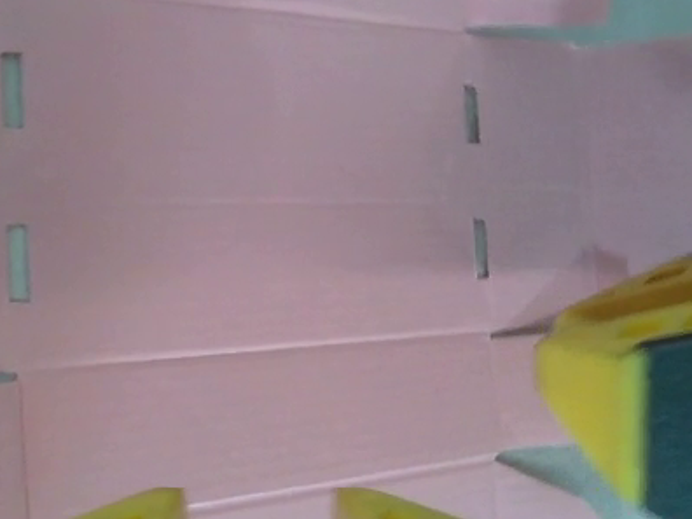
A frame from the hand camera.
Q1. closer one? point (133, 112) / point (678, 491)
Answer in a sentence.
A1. Checking point (133, 112) against point (678, 491), the one with less depth is point (678, 491).

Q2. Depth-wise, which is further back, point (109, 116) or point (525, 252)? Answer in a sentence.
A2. Depth comparison of point (109, 116) and point (525, 252): the farther is point (525, 252).

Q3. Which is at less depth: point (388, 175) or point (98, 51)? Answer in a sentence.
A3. Between point (388, 175) and point (98, 51), the lens is nearest to point (98, 51).

